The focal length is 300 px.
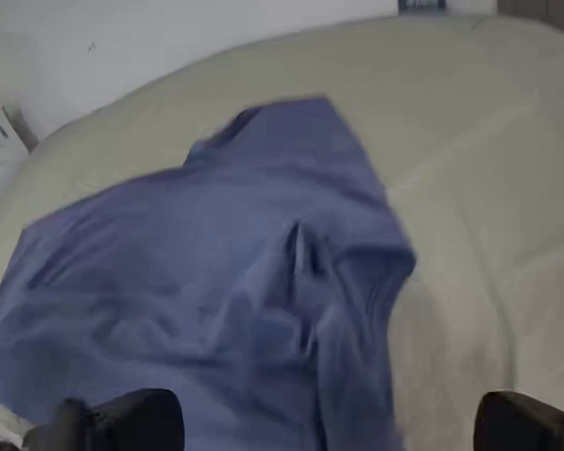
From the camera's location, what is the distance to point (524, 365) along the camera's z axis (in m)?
0.137

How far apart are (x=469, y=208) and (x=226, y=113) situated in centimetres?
43.6

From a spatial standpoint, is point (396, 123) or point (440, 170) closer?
point (440, 170)

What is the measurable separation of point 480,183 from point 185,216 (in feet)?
0.993

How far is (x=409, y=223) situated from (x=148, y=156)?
17.48 inches

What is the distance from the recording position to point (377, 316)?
20.1cm

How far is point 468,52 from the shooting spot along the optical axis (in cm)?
49.7

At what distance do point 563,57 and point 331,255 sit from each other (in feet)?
2.289

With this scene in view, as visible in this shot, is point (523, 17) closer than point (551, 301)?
No

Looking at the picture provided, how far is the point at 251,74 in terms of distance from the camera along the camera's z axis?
0.692m

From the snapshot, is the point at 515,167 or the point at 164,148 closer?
the point at 515,167

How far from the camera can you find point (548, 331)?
0.142 m

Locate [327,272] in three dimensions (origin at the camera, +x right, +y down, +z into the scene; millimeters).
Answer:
(35, 37, 231)

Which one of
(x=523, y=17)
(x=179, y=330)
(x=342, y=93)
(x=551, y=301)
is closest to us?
(x=551, y=301)

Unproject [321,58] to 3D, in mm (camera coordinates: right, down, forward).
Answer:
(79, -396, 641)

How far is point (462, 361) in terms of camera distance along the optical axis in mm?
156

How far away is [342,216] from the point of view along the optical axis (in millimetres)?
268

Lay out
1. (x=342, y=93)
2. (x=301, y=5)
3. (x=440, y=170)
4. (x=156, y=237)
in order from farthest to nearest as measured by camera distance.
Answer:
1. (x=301, y=5)
2. (x=342, y=93)
3. (x=156, y=237)
4. (x=440, y=170)

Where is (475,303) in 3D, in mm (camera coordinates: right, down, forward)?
(136, 54, 178)

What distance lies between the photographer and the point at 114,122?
0.829 meters

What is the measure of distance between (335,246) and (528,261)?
0.162 m

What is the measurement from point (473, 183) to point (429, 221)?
71mm

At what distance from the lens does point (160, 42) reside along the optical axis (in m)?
1.001
